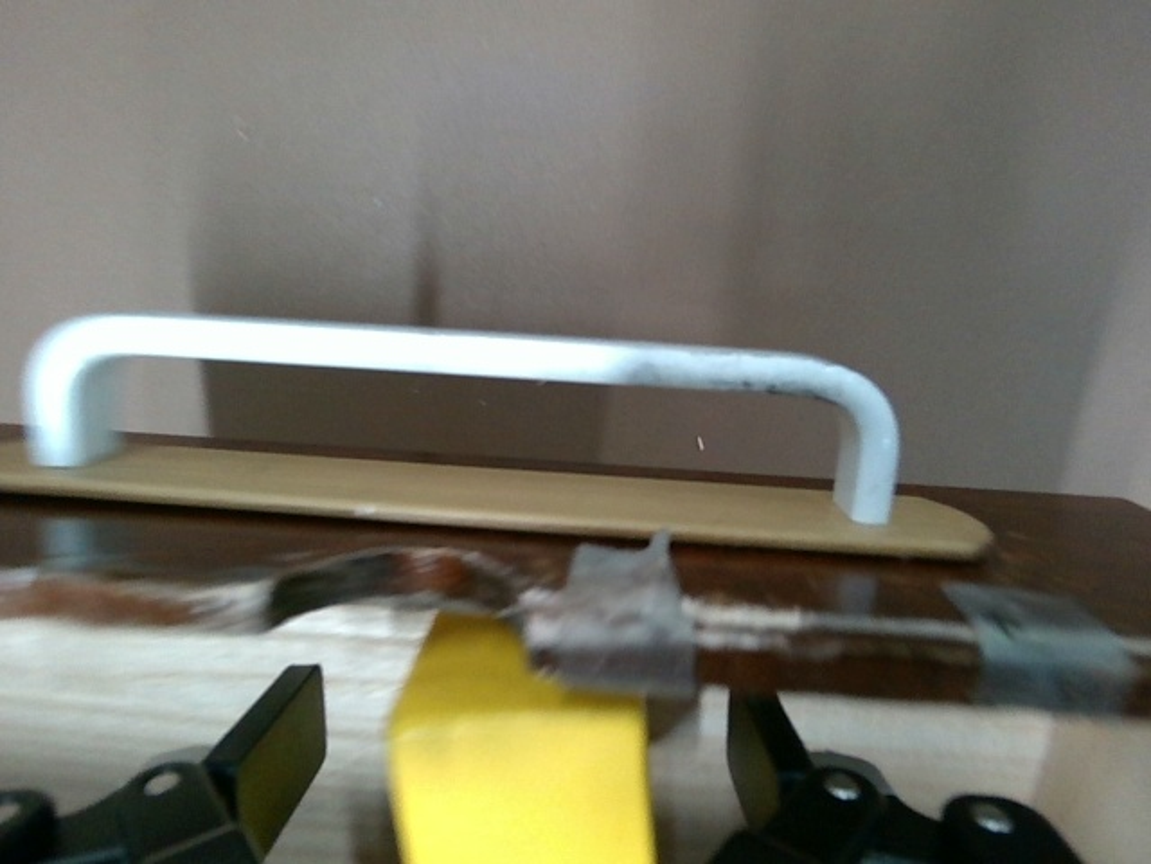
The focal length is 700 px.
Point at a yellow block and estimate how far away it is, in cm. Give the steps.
Position in the image: (513, 765)
Edges: (389, 738), (646, 738)
Size in pixels = 646 - 389 = 257 px
True size ~ 5.1 cm
Depth = focal length * true size / size in pixels = 700 * 5.1 / 257 = 13.9 cm
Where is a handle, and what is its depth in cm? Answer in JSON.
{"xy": [69, 377], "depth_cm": 13.4}
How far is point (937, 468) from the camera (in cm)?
28.5
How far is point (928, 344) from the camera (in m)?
0.27
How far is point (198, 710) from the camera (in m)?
0.20
